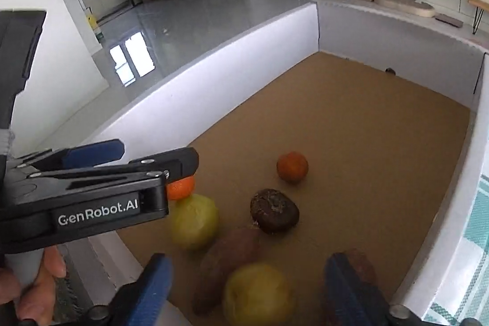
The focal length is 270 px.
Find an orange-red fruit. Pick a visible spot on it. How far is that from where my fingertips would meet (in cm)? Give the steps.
Where the fingertips would meet: pixel (249, 262), depth ≈ 12.9 cm
Orange-red fruit: pixel (293, 166), depth ≈ 25.5 cm
Forward = object depth - fingertip depth = 25.5 - 12.9 = 12.6 cm
Right of the fingertips ≈ 4.2 cm
Down from the fingertips ≈ -5.6 cm
Total distance = √(forward² + right² + down²) = √(12.6² + 4.2² + (-5.6)²) = 14.4 cm
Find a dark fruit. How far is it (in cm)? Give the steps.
Position in the image: (273, 210)
Edge pixels: (258, 191), (288, 230)
Size in pixels = √((288 - 258)² + (230 - 191)²) = 49 px
True size ≈ 4.3 cm
Distance from the camera = focal length × true size / size in pixels = 270 × 4.3 / 49 = 23.7 cm
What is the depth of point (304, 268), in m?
0.217
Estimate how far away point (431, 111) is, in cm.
29.7
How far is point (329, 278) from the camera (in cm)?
10.1
